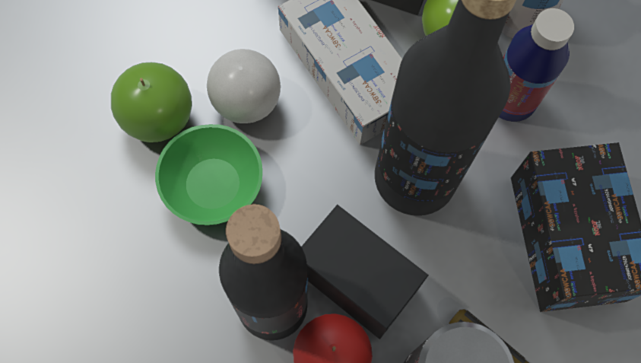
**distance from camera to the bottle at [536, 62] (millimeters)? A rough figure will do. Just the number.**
590

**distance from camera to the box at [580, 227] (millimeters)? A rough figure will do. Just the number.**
580

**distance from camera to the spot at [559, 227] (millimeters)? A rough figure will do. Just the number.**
580

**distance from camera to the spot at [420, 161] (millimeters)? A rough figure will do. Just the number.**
533

